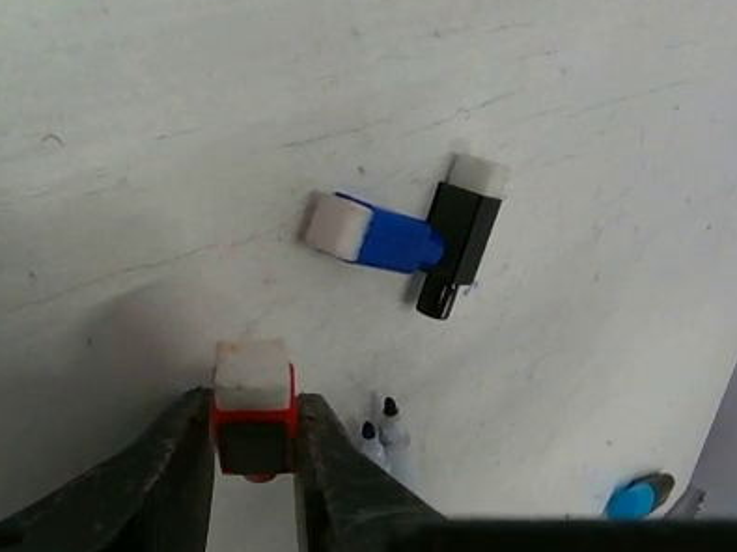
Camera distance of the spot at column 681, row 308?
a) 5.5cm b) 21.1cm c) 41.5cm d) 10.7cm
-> c)
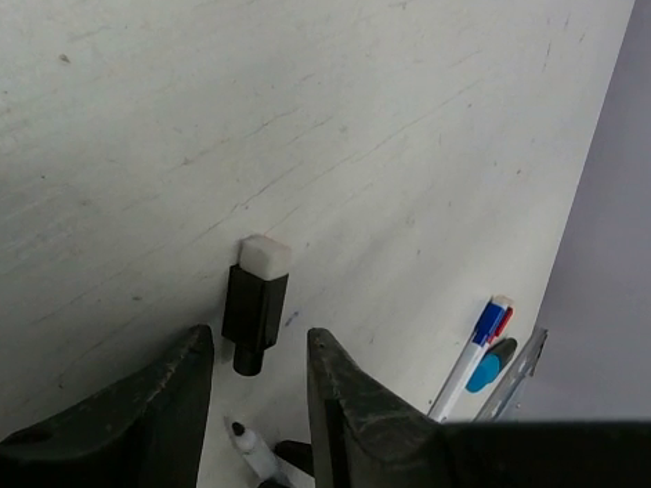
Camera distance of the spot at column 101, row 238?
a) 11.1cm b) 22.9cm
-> a)
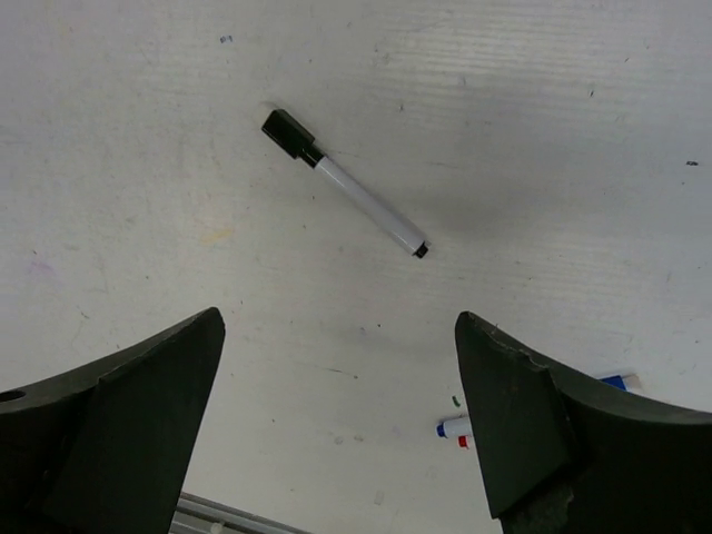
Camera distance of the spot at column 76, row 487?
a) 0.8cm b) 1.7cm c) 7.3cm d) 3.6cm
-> c)
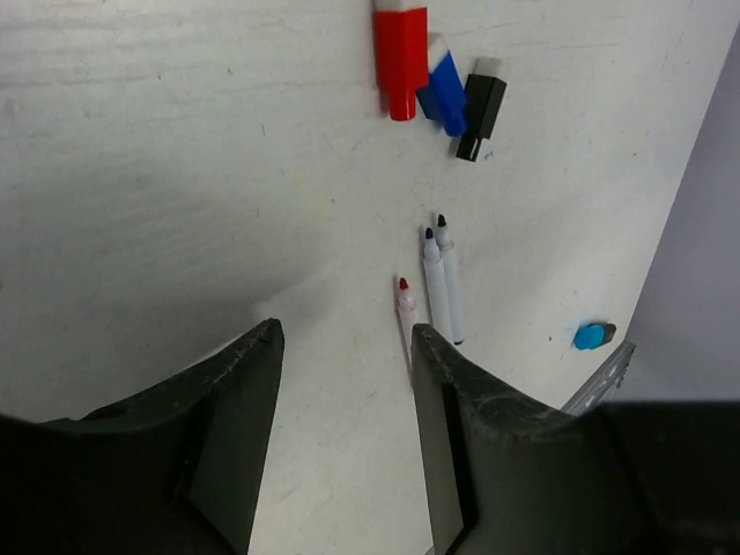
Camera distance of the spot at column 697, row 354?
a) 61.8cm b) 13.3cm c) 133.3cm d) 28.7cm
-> a)
